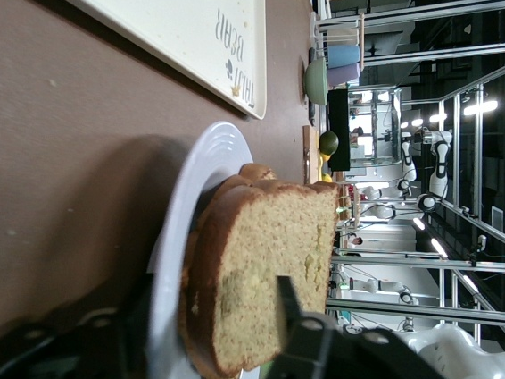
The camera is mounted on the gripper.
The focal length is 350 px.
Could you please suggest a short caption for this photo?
Bread on a plate in a robotics lab
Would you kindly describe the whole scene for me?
The photo appears turned on its side and shows a slice of bread on a white plate, with dark gripper fingers close to it. A white tray with lettering lies on the same brown table, and colourful cups and a dark green, avocado-like item sit farther back. Behind them is a workspace with metal frames, white robot arms and bright ceiling lights.
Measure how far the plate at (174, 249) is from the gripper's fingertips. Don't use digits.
Fifty millimetres.
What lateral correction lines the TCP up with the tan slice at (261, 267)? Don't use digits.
Twenty-three millimetres right.
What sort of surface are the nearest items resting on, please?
A plain brown tabletop
